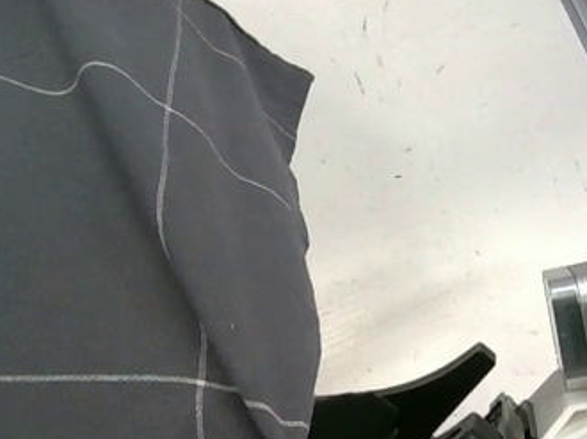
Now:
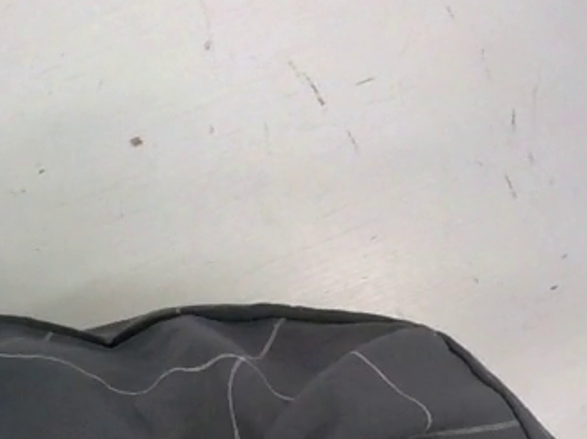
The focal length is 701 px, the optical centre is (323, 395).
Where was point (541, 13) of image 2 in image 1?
out of view
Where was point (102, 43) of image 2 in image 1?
out of view
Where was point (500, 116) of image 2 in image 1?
[353, 22]
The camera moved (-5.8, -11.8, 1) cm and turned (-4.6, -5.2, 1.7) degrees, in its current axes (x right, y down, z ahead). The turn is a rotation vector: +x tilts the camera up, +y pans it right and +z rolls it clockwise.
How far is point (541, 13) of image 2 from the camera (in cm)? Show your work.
In image 1: out of view, so can't triangulate
Estimated depth ≈ 45.3 cm
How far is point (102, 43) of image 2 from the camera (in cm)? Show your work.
In image 1: out of view, so can't triangulate
Estimated depth ≈ 39.9 cm
